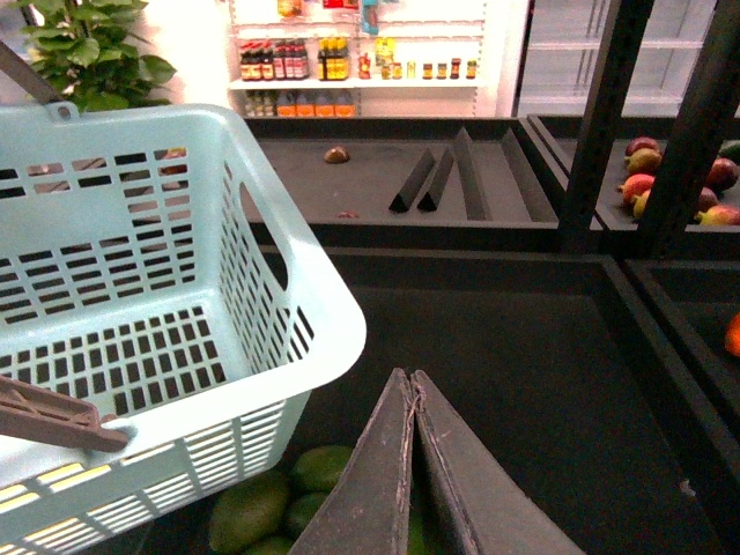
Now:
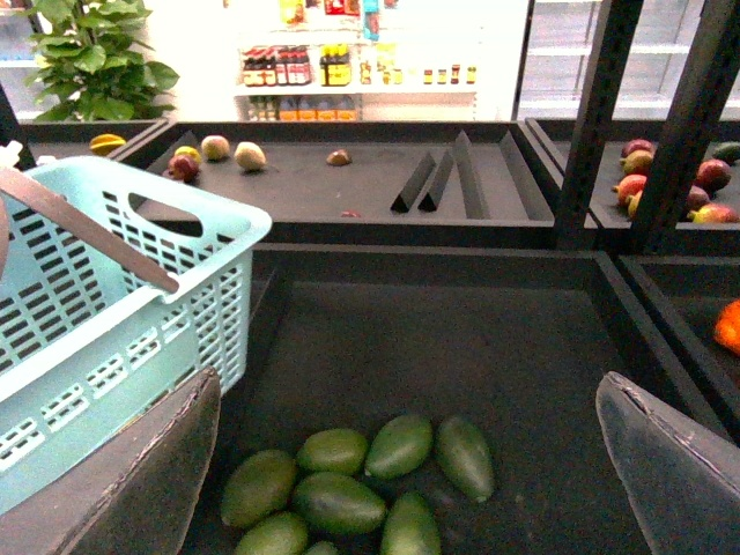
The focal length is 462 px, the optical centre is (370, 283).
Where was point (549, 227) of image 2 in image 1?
[553, 229]
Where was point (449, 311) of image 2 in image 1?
[449, 317]
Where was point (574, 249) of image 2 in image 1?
[578, 252]
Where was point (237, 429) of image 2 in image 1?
hidden
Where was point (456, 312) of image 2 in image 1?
[456, 318]
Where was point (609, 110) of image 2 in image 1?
[618, 109]
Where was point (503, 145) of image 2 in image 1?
[504, 142]
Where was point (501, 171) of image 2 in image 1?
[502, 170]
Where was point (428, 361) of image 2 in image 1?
[428, 370]
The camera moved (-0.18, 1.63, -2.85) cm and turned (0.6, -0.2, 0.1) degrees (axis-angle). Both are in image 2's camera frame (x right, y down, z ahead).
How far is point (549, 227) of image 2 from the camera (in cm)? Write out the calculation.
In image 1: (553, 229)
Lens distortion: small
With the camera's turn undone = (553, 229) rotated by (-0.6, 0.2, -0.1) degrees = (555, 234)
Disparity in y = 234 − 227 = 7 px, too small to triangulate
Depth by eye ≈ 87.1 cm
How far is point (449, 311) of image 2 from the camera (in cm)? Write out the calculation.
In image 1: (449, 317)
Lens distortion: small
With the camera's turn undone = (449, 317) rotated by (-0.6, 0.2, -0.1) degrees = (451, 322)
Disparity in y = 322 − 311 = 11 px
Pixels from centre = 322 − 283 = 39 px
Depth = (focal length × move down − pixels from centre × move ahead) / disparity = (462 × 1.63 − 39 × (-2.85)) / 11 = (753.06 − (-111.15)) / 11 = 864.21 / 11 = 78.6 cm
